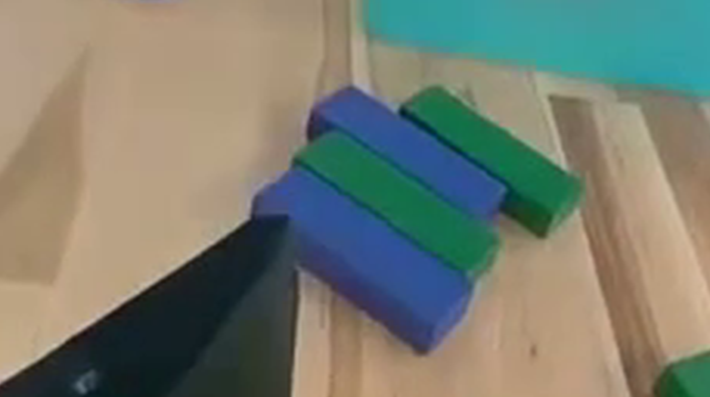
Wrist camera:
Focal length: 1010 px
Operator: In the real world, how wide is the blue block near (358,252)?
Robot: 1.1 inches, roughly.
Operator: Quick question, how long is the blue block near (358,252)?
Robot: Approximately 3.0 inches.
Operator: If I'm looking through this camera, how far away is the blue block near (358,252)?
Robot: Depth: 12.8 inches.
